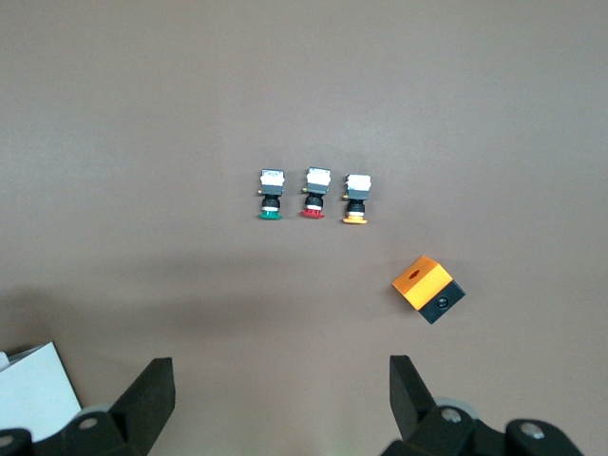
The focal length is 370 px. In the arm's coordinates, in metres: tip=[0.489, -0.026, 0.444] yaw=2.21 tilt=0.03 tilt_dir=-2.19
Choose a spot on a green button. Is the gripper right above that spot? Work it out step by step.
Green button: at (269, 195)
Spot straight below the gripper: (299, 240)
Error right in the image ≈ -0.046 m
Error up in the image ≈ 0.076 m
Image right, in the arm's axes = (cos(yaw), sin(yaw)) = (cos(2.21), sin(2.21)) = (-0.597, 0.803)
Image up, in the arm's axes = (-sin(yaw), cos(yaw)) = (-0.803, -0.597)
Move = error right × image right + error up × image up = -0.046 × (-0.597, 0.803) + 0.076 × (-0.803, -0.597) = (-0.034, -0.082) m
Goal = tip + move = (0.489, -0.026) + (-0.034, -0.082) = (0.455, -0.108) m
Length of the move = √((-0.034)² + (-0.082)²) = 0.089 m
Lined up (within 0.02 m)? 0.089 ≥ 0.02, so no
